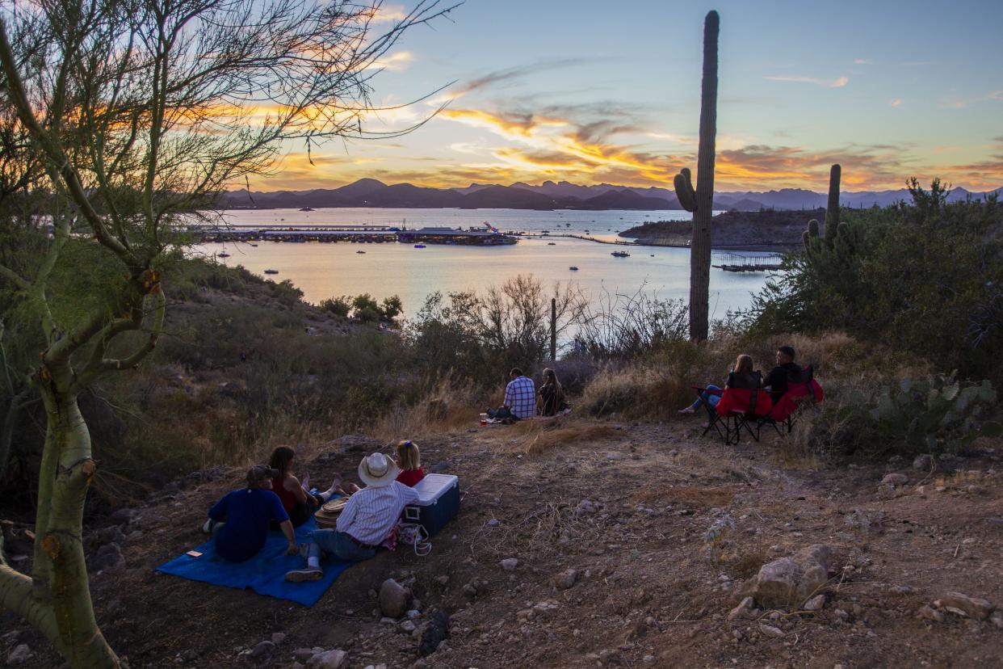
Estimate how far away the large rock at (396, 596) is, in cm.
438.3
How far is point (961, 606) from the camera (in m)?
3.158
